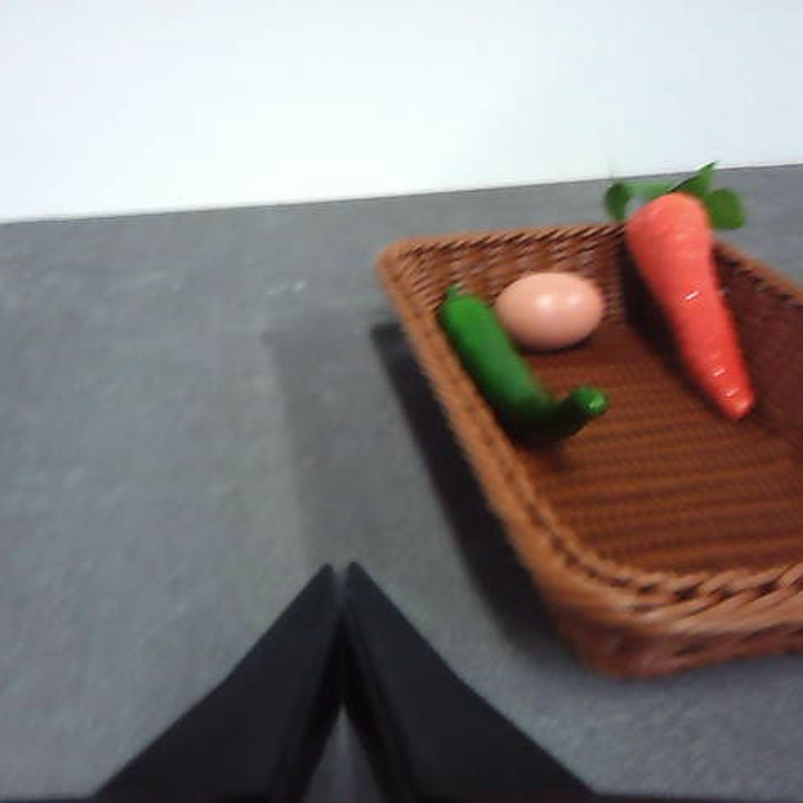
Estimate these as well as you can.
### I need to know which is nearer the camera, the green pepper or the brown wicker basket.
brown wicker basket

### For my lab report, what is the width of the peach ball, in mm? Number only.
58

### what depth is the peach ball at
Use mm. Number only.
410

### What's the depth of the carrot in this frame, in mm? Number only.
393

